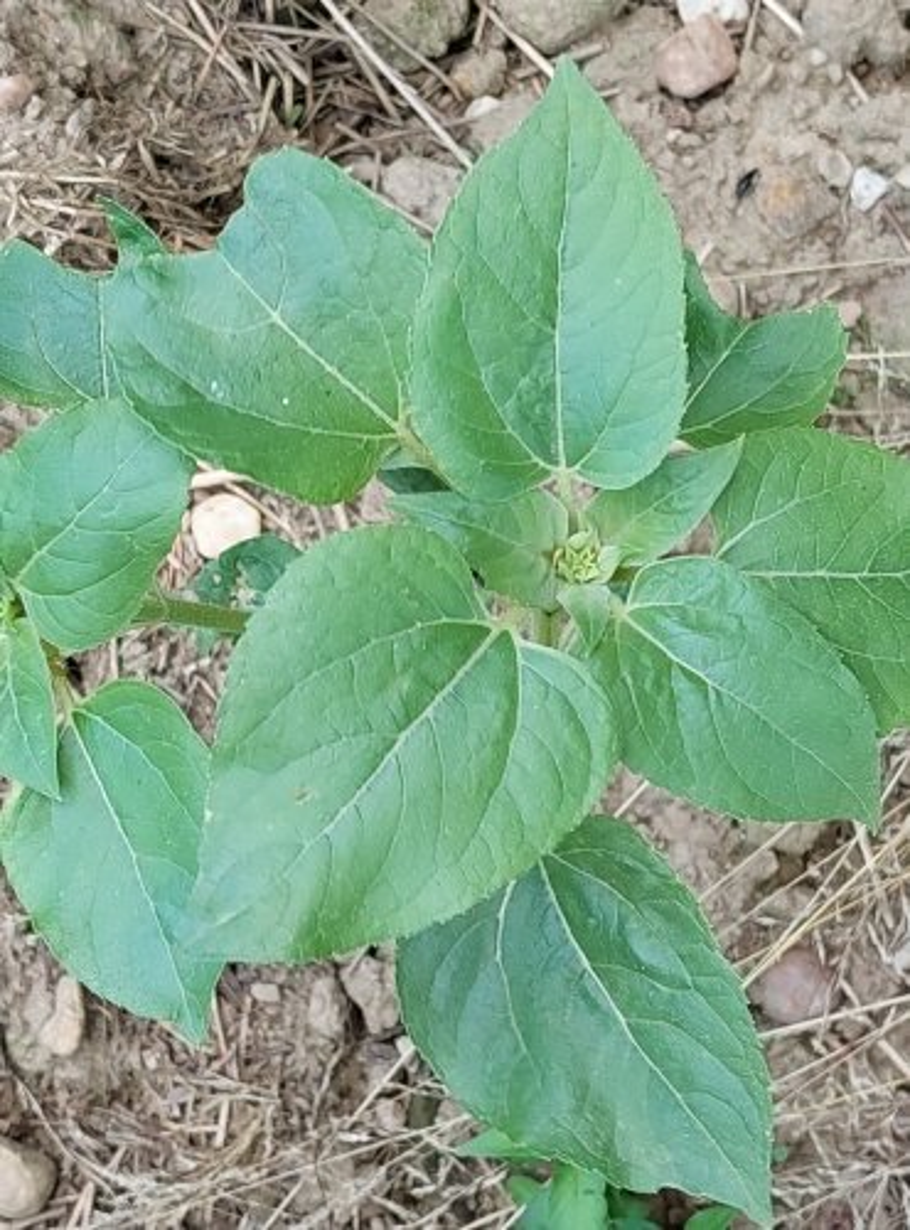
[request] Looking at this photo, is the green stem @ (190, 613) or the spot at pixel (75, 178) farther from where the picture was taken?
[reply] The spot at pixel (75, 178).
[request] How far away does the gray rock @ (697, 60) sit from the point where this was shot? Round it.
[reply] 35 inches.
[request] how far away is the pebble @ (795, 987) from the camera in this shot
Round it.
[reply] 35 inches.
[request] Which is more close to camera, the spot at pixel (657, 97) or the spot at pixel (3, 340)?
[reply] The spot at pixel (3, 340).
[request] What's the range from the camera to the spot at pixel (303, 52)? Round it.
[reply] 36 inches.
